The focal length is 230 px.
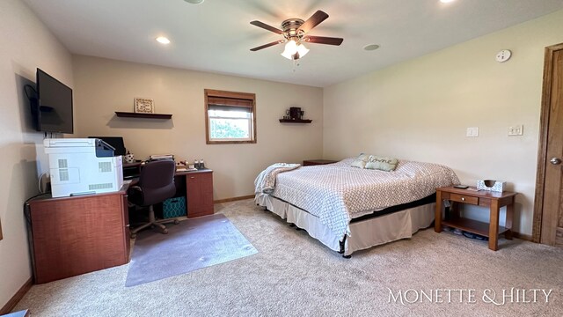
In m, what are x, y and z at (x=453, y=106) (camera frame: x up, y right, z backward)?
(0.71, 2.37, -3.20)

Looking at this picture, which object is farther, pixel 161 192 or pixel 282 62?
pixel 282 62

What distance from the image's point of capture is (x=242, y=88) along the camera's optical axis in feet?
14.8

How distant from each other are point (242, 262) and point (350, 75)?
3854 mm

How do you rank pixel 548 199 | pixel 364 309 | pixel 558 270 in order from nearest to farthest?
pixel 364 309 < pixel 558 270 < pixel 548 199

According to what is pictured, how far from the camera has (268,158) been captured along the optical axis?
16.2 feet

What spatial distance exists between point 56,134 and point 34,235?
127cm

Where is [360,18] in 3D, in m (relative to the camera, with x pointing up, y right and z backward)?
(1.43, 0.80, -2.37)

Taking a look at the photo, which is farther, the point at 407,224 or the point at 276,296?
the point at 407,224

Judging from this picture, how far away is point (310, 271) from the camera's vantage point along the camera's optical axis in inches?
83.0

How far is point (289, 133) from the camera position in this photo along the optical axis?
5.15 meters

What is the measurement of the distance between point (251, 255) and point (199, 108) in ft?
9.29

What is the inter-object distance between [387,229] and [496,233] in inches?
41.5

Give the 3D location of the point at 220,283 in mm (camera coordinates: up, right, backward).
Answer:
(-1053, -517, -1959)

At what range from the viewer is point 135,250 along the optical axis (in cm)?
256

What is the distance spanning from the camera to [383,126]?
4148 mm

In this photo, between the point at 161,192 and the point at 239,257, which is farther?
the point at 161,192

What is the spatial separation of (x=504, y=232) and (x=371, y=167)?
1.67 metres

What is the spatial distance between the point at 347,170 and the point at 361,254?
1.40 metres

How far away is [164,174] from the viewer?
9.70 ft

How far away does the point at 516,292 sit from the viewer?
1.77m

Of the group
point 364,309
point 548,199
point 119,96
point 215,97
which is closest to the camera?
point 364,309

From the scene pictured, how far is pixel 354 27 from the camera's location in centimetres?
256
